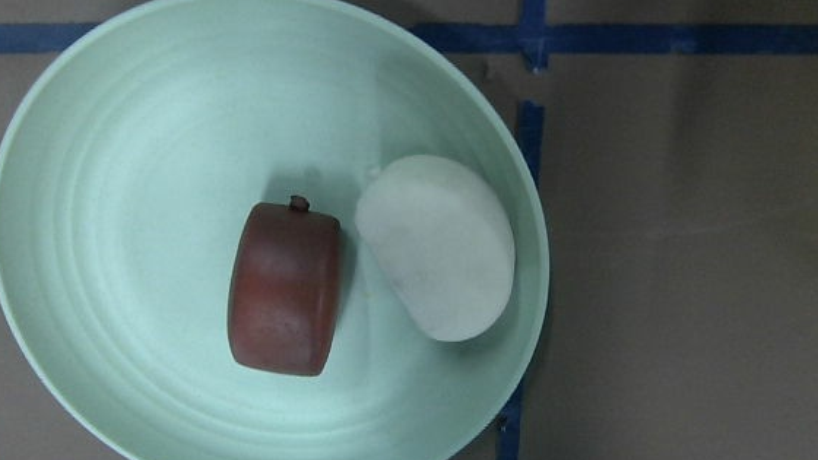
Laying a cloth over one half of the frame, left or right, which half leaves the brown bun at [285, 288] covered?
left
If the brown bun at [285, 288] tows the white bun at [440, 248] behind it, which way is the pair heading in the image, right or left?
left
